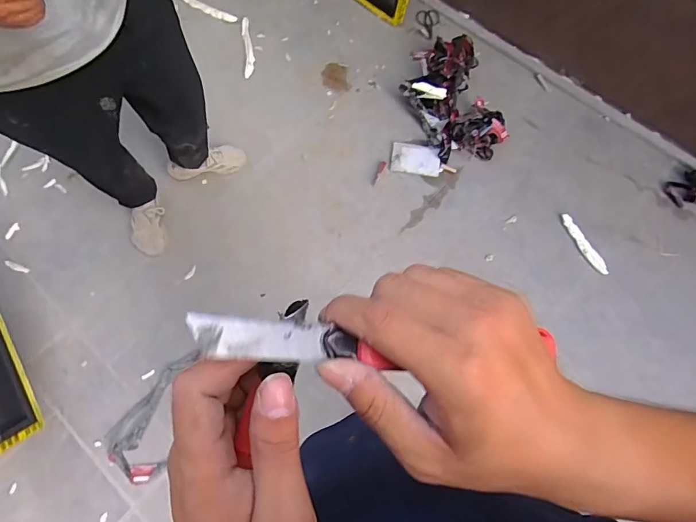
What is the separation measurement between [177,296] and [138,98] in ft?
2.18

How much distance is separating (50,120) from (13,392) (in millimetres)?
687

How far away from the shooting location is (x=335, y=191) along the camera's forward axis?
168.0 centimetres

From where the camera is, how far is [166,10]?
1091mm

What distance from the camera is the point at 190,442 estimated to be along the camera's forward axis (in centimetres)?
19.2

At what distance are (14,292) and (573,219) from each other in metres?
2.02

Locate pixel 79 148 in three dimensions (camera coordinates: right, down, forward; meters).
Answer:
(-0.683, -0.285, 1.128)

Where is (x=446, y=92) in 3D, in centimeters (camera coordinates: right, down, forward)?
(38.9, -66.4, 175.0)

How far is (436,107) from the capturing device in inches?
69.71

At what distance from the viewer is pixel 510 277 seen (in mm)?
1587

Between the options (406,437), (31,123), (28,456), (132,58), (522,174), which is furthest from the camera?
(522,174)

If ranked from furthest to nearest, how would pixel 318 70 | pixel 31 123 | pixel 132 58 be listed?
pixel 318 70 → pixel 132 58 → pixel 31 123

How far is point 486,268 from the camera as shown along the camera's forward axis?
156.5cm

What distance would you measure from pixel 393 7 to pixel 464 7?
0.32m

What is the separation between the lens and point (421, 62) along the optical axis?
6.232 feet

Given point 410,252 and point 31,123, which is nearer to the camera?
point 31,123

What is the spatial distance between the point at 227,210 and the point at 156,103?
1.599 feet

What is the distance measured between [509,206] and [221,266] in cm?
107.8

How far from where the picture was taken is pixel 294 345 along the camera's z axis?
0.695 feet

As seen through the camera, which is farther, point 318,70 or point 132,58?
point 318,70

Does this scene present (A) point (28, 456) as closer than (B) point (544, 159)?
Yes

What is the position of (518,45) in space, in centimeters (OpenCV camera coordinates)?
(73.7, -93.2, 191.8)

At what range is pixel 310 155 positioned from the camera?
173.3 centimetres
